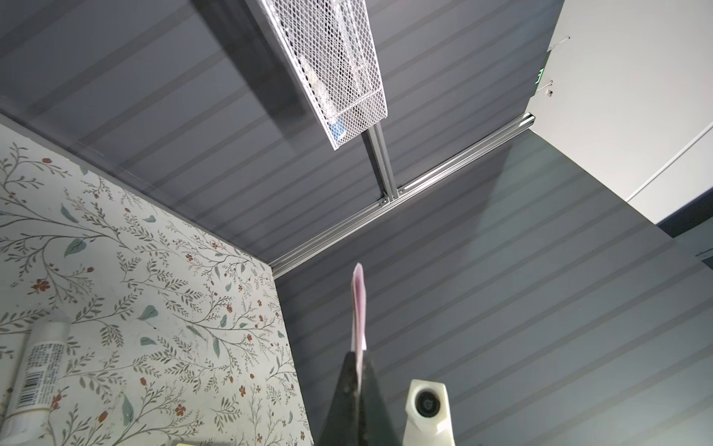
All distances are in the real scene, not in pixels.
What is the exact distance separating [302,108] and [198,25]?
18.9 centimetres

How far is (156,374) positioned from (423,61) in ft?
2.204

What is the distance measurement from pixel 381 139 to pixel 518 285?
1.553 ft

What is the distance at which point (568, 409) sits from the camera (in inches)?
19.63

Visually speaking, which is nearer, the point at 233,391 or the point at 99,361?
the point at 99,361

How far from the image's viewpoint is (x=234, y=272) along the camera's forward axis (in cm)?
60.6

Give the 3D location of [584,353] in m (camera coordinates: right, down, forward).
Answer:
(0.481, 0.256, 0.525)

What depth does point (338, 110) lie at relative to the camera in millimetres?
394

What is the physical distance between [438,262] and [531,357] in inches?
10.92

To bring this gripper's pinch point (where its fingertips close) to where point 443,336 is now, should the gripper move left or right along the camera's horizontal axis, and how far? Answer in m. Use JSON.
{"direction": "right", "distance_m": 0.215}

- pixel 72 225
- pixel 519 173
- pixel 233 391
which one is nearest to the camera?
pixel 72 225

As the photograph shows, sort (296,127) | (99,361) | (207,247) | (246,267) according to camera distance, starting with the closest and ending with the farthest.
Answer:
(99,361) → (296,127) → (207,247) → (246,267)

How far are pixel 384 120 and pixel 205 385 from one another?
1.927 feet

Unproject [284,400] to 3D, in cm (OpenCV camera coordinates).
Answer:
(-15.9, 36.5, 54.9)

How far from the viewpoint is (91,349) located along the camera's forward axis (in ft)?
0.932

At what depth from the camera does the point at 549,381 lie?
20.65 inches

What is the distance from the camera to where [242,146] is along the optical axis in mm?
498

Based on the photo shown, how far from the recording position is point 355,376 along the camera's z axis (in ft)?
0.258

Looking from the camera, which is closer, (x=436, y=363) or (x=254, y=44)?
(x=254, y=44)

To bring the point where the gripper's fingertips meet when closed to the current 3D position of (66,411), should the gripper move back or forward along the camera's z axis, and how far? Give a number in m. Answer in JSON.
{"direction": "forward", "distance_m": 0.150}

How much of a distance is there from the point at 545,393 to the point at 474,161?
1.916 ft

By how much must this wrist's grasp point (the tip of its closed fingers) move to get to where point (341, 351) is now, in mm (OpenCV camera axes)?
(-41, 275, 586)

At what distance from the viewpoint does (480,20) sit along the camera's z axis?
0.497 metres

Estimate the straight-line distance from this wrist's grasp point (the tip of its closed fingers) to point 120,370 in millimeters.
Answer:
369

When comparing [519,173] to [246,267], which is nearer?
[246,267]

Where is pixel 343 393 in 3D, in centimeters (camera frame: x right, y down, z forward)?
(-0.4, 4.6, 7.3)

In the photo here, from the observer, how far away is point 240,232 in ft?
2.222
